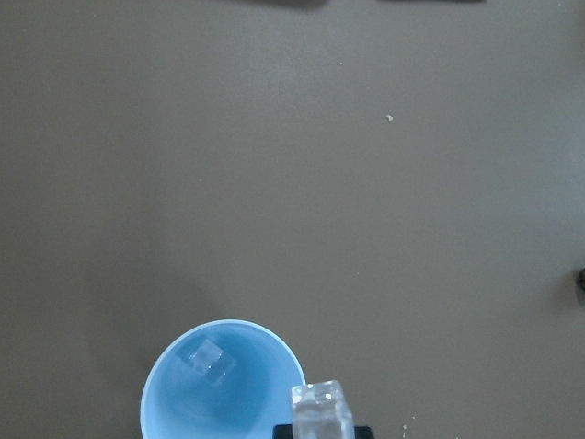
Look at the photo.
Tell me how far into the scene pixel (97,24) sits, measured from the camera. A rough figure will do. About 298 millimeters.
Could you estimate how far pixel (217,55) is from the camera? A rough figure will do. About 320 millimeters.
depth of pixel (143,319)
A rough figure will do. About 269 millimeters.
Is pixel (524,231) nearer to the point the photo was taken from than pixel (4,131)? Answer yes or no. No.
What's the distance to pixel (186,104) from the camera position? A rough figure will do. About 305 millimeters.
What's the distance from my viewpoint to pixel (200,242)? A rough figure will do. About 289 millimeters.
